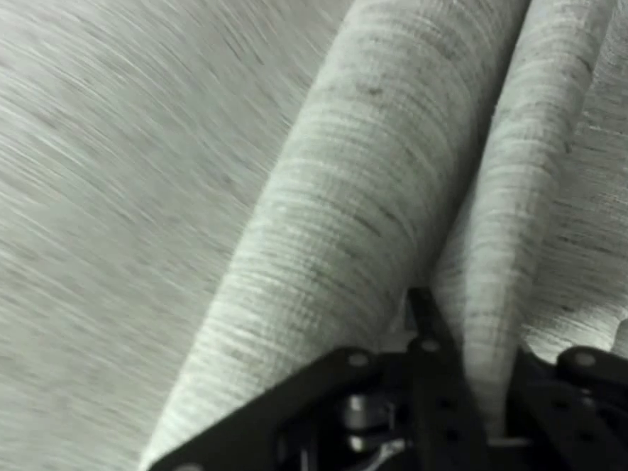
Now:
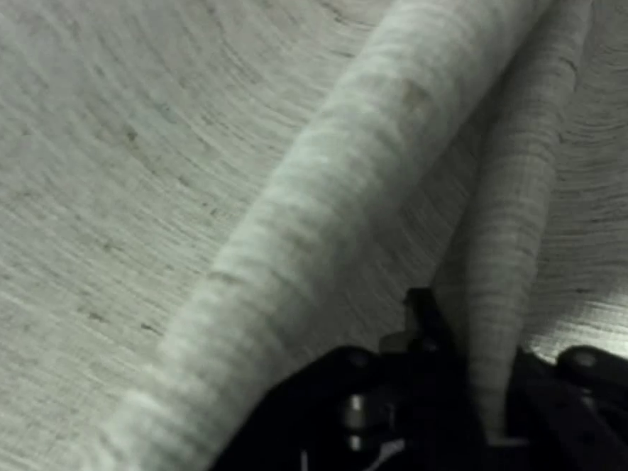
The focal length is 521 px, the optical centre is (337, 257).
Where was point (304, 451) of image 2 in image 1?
on the gripper
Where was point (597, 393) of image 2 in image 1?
on the gripper
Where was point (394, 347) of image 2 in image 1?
on the gripper
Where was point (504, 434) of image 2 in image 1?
on the gripper
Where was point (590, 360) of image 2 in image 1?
on the gripper
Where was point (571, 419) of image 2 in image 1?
on the gripper
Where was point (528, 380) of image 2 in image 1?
on the gripper
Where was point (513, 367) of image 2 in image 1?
on the gripper
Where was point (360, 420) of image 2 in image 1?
on the gripper
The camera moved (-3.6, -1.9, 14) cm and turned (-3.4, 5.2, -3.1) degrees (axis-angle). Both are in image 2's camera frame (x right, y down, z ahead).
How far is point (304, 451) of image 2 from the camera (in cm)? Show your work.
Same point in image 1: it moves with the camera, so can't triangulate
Depth: about 10.3 cm
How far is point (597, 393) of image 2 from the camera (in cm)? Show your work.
Same point in image 1: it moves with the camera, so can't triangulate
Depth: about 11.3 cm
